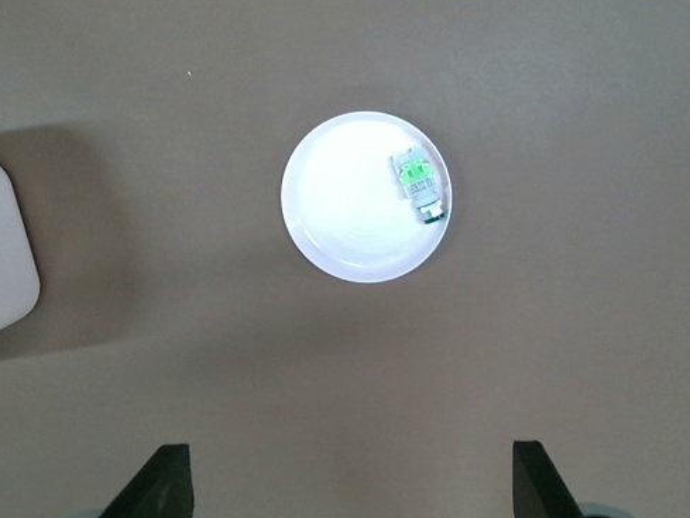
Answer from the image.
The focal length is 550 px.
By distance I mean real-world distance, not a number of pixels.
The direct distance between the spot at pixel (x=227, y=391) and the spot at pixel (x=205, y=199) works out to 22.9 cm.
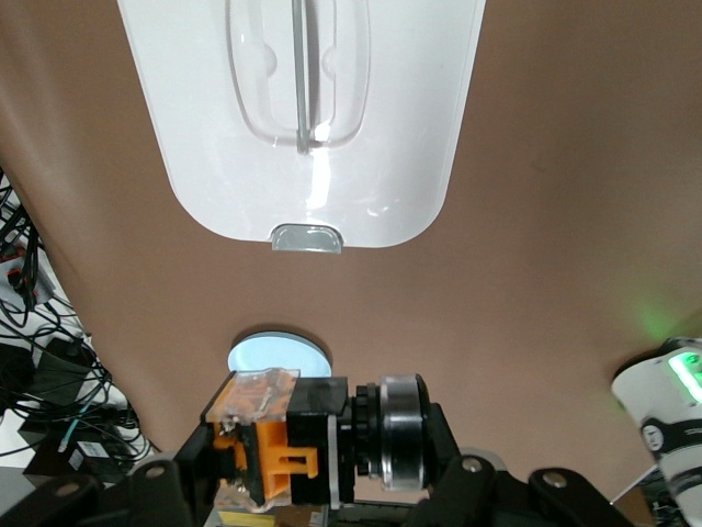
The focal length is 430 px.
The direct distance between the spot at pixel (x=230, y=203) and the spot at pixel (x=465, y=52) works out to 22.2 cm.
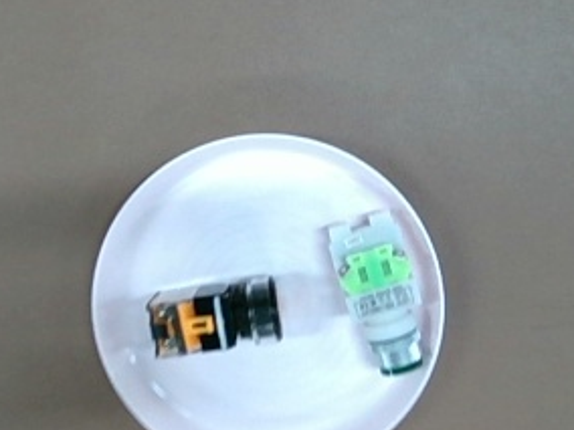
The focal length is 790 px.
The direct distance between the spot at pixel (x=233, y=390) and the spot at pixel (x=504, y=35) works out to 23.2 cm.
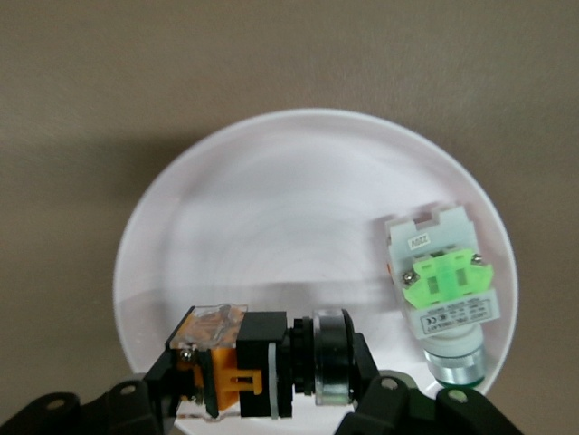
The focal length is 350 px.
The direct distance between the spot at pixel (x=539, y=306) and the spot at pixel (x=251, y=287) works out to 14.5 cm.
